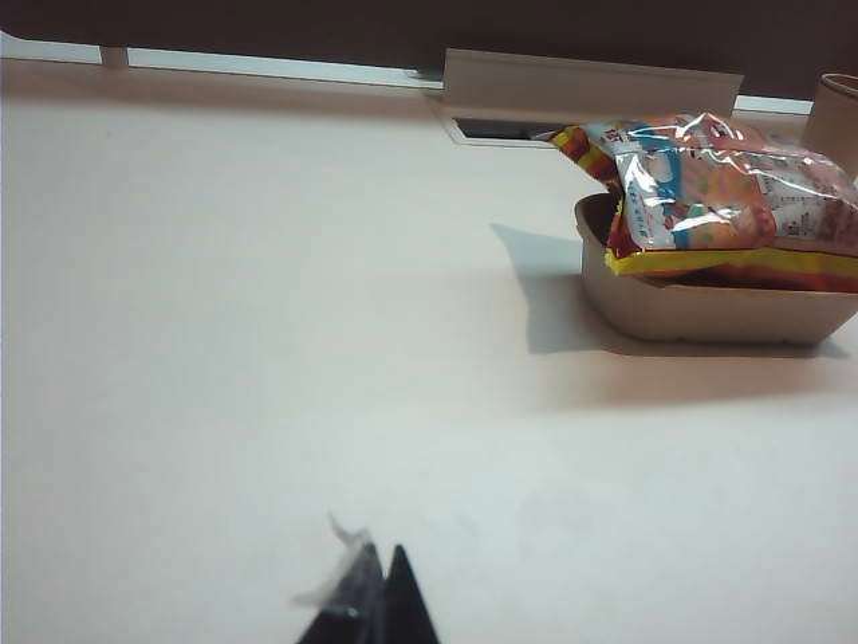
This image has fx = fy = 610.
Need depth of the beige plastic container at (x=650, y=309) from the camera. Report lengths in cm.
Judging by eye, the beige plastic container at (x=650, y=309) is 33.4 centimetres from the camera.
